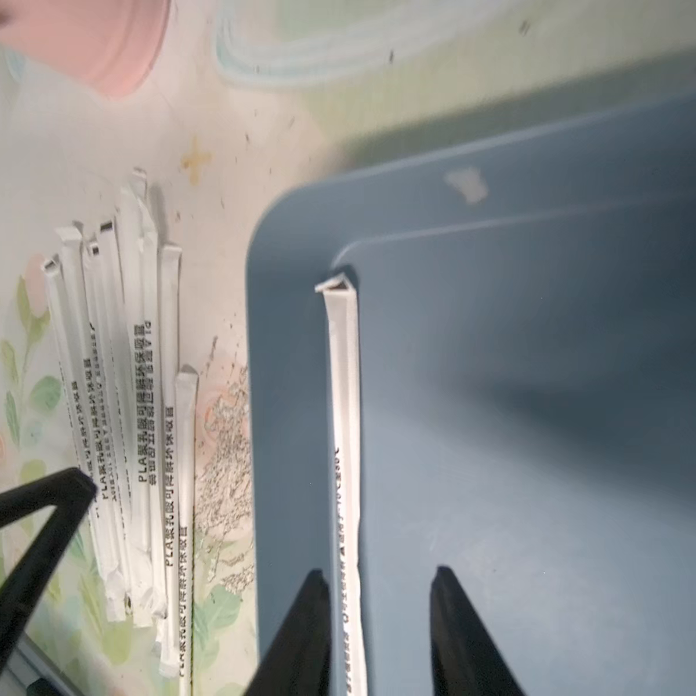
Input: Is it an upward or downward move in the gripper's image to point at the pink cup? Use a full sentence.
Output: For the fingers to point right at the pink cup, the wrist-cam view says move up.
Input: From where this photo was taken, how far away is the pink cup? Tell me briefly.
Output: The pink cup sits 0.20 m from the camera.
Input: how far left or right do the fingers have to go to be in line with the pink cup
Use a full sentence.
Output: The left/right displacement of the pink cup relative to the tool tip is 0.14 m to the left.
